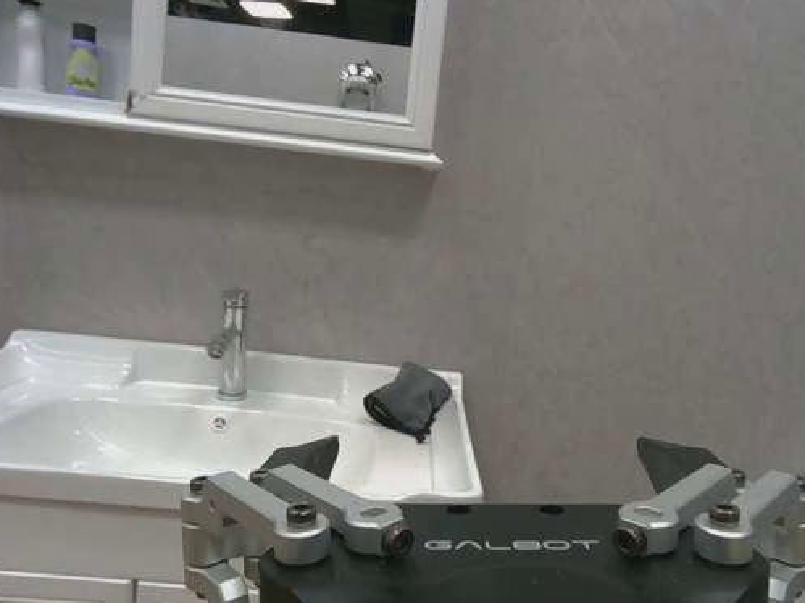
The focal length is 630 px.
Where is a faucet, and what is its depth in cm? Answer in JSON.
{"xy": [228, 347], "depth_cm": 99.5}
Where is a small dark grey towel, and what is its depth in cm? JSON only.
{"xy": [404, 405], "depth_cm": 95.1}
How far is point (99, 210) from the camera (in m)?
1.05
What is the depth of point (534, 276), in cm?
107.5
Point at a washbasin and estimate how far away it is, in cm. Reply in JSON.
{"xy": [58, 416], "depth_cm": 95.2}
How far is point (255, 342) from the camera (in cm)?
108.9
